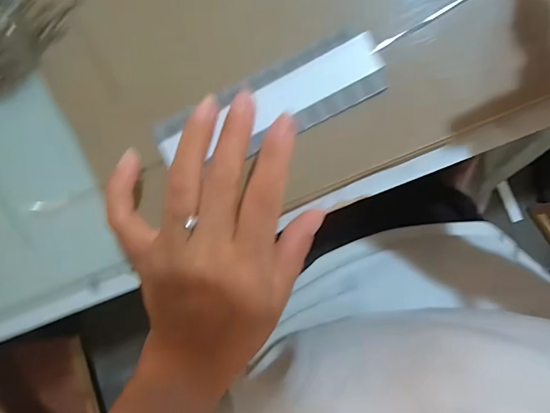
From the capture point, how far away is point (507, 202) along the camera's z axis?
959 mm

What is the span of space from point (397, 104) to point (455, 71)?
32 mm

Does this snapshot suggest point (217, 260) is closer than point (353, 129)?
Yes

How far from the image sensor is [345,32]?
20.3 cm

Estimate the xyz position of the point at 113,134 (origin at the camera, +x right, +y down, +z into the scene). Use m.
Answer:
(-0.093, -0.041, 0.212)

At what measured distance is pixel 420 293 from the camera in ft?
1.009

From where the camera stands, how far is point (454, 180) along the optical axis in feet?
2.189

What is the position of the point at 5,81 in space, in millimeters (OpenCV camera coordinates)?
(-161, -74, 216)

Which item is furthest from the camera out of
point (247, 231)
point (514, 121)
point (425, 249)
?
point (425, 249)

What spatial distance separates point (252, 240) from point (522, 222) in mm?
982

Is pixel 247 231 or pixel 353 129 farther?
pixel 353 129

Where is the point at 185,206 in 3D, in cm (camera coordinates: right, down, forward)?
(-4.5, 0.0, 18.4)

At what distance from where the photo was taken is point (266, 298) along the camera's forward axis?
0.200 meters

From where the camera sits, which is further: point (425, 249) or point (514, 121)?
point (425, 249)

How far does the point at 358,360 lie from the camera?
239 millimetres

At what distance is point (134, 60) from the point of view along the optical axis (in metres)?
0.218

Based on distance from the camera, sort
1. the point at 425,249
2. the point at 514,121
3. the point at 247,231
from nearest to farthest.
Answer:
the point at 247,231 < the point at 514,121 < the point at 425,249

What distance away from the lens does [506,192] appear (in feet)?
3.131

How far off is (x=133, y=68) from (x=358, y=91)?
0.426 feet

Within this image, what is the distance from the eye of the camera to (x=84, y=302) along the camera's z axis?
24.2 centimetres

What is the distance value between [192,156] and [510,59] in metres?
0.171

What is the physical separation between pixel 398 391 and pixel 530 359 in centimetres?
6.6

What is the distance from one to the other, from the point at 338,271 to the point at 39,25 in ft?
0.916
